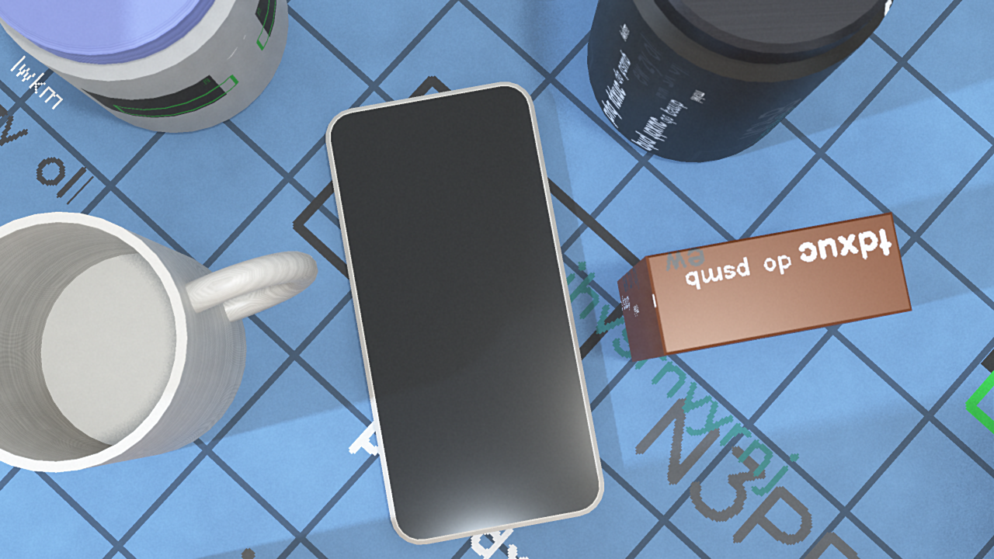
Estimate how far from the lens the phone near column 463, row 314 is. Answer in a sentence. The camera depth at the phone near column 463, row 314 is 46.2 cm.
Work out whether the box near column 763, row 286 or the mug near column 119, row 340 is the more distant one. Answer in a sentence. Between the box near column 763, row 286 and the mug near column 119, row 340, the one lying at greater depth is the mug.
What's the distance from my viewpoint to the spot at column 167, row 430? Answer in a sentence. Relative to the camera, the spot at column 167, row 430 sits at a depth of 40.0 cm.
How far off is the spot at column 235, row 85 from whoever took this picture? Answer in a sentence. The range from the camera to the spot at column 235, row 85 is 44.3 cm.
